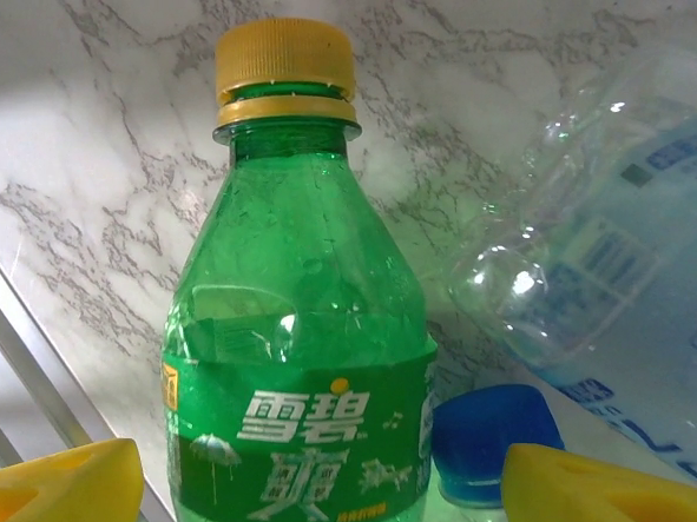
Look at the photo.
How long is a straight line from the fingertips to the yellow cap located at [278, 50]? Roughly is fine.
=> around 8 centimeters
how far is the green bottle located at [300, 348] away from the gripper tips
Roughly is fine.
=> around 3 centimeters
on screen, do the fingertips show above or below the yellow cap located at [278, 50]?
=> below
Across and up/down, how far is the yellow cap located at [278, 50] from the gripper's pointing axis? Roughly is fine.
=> 1 centimeter to the left / 8 centimeters up
